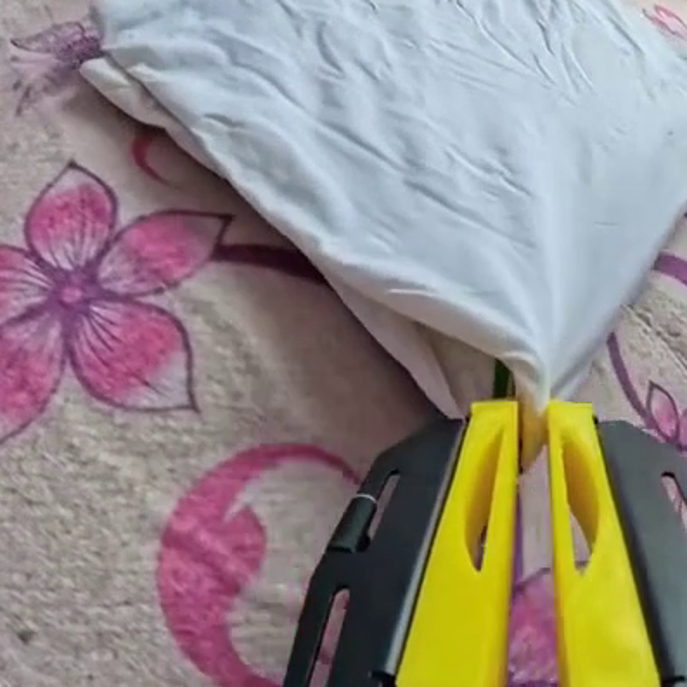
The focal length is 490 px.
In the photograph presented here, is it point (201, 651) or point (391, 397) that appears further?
point (391, 397)

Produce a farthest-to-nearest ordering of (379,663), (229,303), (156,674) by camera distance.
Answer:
1. (229,303)
2. (156,674)
3. (379,663)

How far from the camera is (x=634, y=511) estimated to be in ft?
0.235

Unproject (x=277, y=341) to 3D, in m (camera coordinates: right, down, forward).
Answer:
(-0.027, -0.001, 0.205)

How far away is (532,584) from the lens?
16.8cm

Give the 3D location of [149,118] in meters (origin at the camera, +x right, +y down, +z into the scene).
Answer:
(-0.105, -0.111, 0.236)

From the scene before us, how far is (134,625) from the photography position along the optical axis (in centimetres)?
14.6

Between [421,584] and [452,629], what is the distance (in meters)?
0.011

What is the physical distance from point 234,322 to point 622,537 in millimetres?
169

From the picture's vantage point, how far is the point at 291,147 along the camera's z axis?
229 millimetres

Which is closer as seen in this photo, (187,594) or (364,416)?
(187,594)

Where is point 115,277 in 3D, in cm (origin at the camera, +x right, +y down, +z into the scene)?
(-9.7, -2.8, 20.2)

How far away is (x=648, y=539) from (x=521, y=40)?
392mm

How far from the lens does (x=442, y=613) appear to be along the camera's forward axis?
0.068m

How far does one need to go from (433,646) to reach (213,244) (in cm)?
19.1

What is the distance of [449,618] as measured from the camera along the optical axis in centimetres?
6.6

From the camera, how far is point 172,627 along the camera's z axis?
14.8 cm

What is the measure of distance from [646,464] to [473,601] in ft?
0.151

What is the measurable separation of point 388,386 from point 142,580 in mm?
119

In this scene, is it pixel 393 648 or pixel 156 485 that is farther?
pixel 156 485

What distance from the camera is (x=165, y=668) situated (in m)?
0.141

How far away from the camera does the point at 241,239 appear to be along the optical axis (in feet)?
0.730

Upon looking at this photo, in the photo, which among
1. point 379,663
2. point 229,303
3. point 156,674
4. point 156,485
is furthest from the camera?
point 229,303
